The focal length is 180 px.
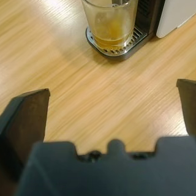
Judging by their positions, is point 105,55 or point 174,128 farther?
point 105,55

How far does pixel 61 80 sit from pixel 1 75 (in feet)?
0.33

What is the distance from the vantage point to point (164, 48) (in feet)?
0.97

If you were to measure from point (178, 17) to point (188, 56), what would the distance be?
0.204 ft

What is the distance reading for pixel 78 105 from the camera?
27.8 centimetres

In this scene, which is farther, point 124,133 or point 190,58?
point 190,58

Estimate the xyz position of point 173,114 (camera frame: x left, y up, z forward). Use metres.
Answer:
(-0.110, -0.024, 0.257)

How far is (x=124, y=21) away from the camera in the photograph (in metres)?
0.23

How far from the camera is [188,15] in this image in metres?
0.30

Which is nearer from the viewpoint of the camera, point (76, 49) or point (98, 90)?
point (98, 90)

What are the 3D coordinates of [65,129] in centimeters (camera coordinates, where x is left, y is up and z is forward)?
(4.7, -4.6, 26.8)

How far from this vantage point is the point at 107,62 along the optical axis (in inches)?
11.77

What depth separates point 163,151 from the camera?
5.3cm

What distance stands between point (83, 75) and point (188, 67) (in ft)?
0.55

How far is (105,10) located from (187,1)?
0.458 feet

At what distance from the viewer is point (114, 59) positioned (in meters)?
0.28

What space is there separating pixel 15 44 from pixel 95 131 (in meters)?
0.21

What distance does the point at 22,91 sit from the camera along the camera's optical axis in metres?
0.30

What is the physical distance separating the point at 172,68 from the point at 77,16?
0.636ft

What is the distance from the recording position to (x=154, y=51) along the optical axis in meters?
0.30

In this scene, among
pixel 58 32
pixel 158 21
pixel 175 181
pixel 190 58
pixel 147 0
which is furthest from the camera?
pixel 58 32

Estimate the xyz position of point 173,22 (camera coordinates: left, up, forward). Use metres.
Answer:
(-0.119, 0.118, 0.281)

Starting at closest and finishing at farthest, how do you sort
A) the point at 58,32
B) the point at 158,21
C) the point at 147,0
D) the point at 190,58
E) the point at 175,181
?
the point at 175,181 < the point at 147,0 < the point at 158,21 < the point at 190,58 < the point at 58,32
